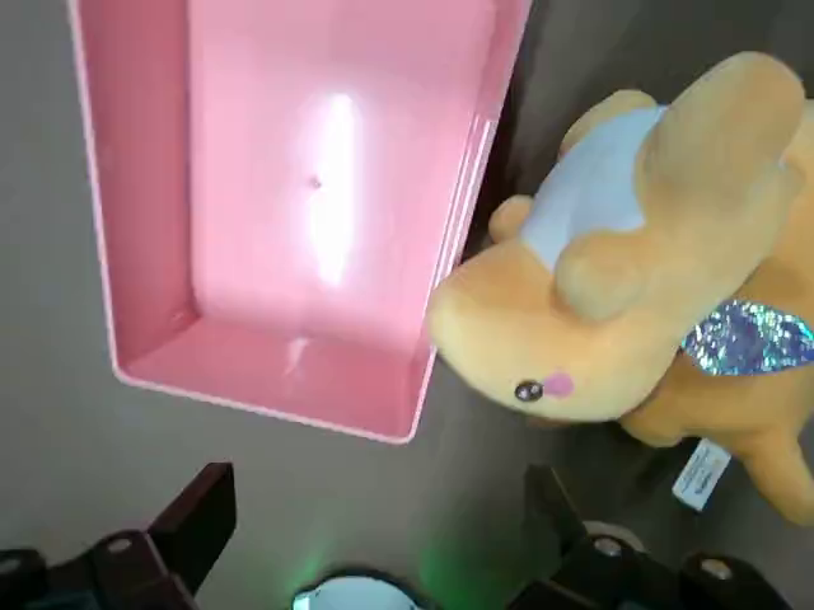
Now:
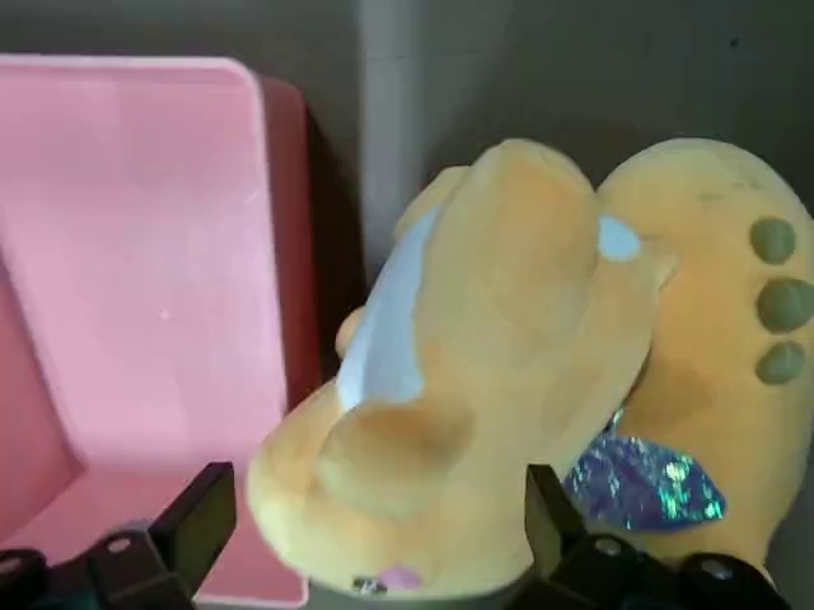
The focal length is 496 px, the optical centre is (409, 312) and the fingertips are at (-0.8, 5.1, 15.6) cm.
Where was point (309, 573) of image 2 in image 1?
[474, 378]
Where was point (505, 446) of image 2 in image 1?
[677, 286]
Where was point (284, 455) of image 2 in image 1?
[476, 283]
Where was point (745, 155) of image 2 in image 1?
out of view
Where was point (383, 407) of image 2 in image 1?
[610, 233]
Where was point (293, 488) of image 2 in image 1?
[485, 305]
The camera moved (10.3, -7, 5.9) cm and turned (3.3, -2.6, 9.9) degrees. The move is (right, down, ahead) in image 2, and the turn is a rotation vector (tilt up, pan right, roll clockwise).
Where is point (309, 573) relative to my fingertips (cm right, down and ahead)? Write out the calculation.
Same point in image 1: (474, 378)
Lens distortion: small
Without the rotation = (474, 378) rotated by (-3.3, 2.6, -9.9) degrees = (511, 393)
Shift in x = 511 - 309 = 202 px
Pixels from centre = 511 - 409 = 102 px
Depth = (focal length * move right - pixels from centre * move ahead) / shift = (496 * 10.3 - 102 * 5.9) / 202 = (5108.8 - 601.8) / 202 = 4507 / 202 = 22.3 cm
Right of the camera ≈ -4.5 cm
Down from the camera ≈ 11.9 cm
From the fingertips = (right, down, depth) - fingertips = (-4.5, 11.9, 22.3) - (-0.8, 5.1, 15.6) = (-3.7, 6.8, 6.7) cm
If I closed now, would that point be between the fingertips? no
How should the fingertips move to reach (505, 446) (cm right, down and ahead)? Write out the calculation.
Same point in image 1: (677, 286)
Lens distortion: small
Without the rotation = (677, 286) rotated by (-3.3, 2.6, -9.9) degrees = (699, 266)
Shift in x = 699 - 505 = 194 px
Pixels from centre = 699 - 409 = 290 px
Depth = (focal length * move right - pixels from centre * move ahead) / shift = (496 * 10.3 - 290 * 5.9) / 194 = (5108.8 - 1711) / 194 = 3397.8 / 194 = 17.5 cm
Right of the camera = (x - centre x) * depth / focal length = (505 - 409) * 17.5 / 496 = 3.4 cm
Down from the camera = (y - centre y) * depth / focal length = (446 - 312) * 17.5 / 496 = 4.7 cm
From the fingertips = (right, down, depth) - fingertips = (3.4, 4.7, 17.5) - (-0.8, 5.1, 15.6) = (4.2, -0.4, 1.9) cm
If I closed now, would that point be between the fingertips? no
